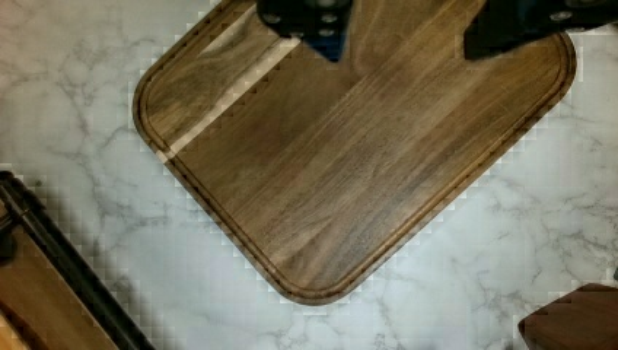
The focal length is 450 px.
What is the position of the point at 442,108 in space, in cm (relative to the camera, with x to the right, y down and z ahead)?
(12.7, -6.2, 45.4)

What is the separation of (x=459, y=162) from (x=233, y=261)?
0.249m

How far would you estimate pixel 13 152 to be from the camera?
486mm

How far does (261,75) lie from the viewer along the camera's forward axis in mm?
471

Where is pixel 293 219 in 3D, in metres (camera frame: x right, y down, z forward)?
(-0.022, 0.050, 0.450)

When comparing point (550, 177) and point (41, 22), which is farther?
point (41, 22)

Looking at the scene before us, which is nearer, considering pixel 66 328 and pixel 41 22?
pixel 66 328

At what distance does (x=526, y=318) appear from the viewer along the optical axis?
17.00 inches

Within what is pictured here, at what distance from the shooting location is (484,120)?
17.73 inches

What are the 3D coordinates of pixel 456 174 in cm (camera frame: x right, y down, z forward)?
(14.0, 0.4, 44.7)

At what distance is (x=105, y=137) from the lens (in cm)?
48.1

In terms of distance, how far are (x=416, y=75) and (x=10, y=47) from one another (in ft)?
1.458

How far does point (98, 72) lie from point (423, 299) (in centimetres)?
41.6

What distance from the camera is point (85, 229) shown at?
0.473m

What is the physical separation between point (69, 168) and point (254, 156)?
0.657 ft

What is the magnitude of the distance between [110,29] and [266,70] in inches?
7.10

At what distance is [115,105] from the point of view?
1.586ft

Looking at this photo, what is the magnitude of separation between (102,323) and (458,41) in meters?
0.421

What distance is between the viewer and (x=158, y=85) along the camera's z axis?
0.478 m

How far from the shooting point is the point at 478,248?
0.443m
